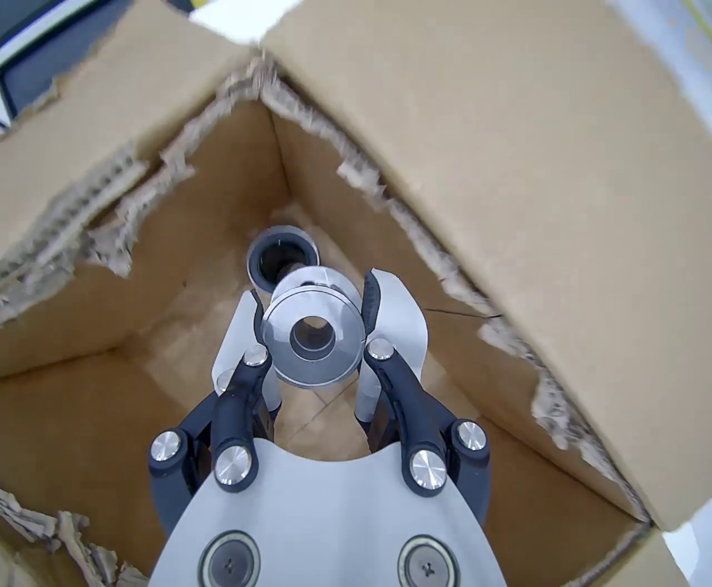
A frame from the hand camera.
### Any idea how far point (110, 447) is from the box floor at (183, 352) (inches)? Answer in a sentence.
Measured point to point, point (110, 447) and the box floor at (183, 352) are 3.4 inches apart.

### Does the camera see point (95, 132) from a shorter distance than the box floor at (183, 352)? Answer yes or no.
yes

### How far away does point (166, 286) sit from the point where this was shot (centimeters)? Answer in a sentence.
Seen from the camera, point (166, 286) lies at a depth of 21.9 centimeters.

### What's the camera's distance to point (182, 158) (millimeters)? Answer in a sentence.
In this image, the depth of point (182, 158) is roughly 120 millimeters.

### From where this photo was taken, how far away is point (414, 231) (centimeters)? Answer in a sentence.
The z-distance from the camera to point (414, 231) is 11.4 centimeters.

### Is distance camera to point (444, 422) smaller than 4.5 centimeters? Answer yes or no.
no

